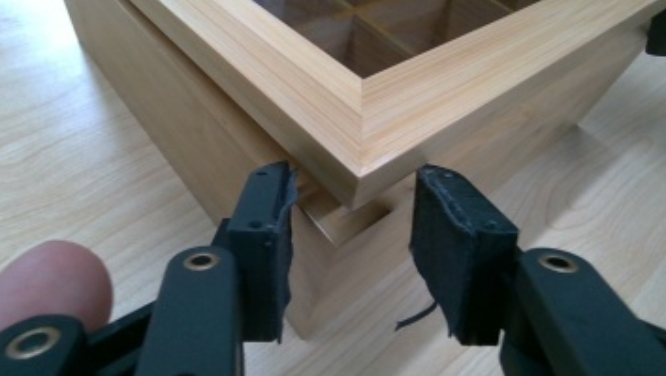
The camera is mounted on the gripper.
(1) Find a wooden box. Give the pixel, then the depth in millimeters.
Solution: (441,106), 93 millimetres
